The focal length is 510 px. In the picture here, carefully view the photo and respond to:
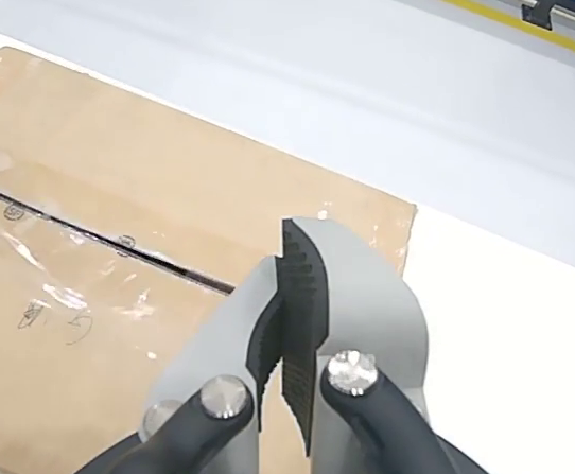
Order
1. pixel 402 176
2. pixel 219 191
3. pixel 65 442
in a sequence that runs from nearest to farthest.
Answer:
pixel 65 442
pixel 219 191
pixel 402 176

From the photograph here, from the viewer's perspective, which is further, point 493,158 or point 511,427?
point 493,158

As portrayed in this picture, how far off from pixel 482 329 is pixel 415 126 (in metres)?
1.206

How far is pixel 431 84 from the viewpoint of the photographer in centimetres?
176.3

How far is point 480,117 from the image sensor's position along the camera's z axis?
1720 mm

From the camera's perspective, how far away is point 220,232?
30.2 cm

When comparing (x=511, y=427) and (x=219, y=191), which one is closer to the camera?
(x=219, y=191)

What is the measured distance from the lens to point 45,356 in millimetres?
244

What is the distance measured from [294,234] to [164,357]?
0.163m

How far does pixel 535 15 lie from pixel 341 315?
2.588 meters

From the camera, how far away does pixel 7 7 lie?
5.026ft

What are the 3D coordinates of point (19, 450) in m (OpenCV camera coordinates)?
(-0.116, 0.093, 0.222)

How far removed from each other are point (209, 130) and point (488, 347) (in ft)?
1.115

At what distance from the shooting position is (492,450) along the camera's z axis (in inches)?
17.38

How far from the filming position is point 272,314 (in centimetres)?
11.3

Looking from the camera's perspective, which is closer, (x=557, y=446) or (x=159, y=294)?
(x=159, y=294)

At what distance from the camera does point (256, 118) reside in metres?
1.493

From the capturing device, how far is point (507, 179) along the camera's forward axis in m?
1.569

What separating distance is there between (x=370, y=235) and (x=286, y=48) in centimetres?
150.7

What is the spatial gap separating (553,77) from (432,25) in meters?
0.519

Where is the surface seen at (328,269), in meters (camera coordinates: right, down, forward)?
(0.007, 0.008, 0.105)

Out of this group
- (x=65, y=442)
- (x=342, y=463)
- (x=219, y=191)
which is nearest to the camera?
(x=342, y=463)

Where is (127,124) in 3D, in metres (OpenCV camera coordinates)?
(-0.106, -0.068, 0.335)
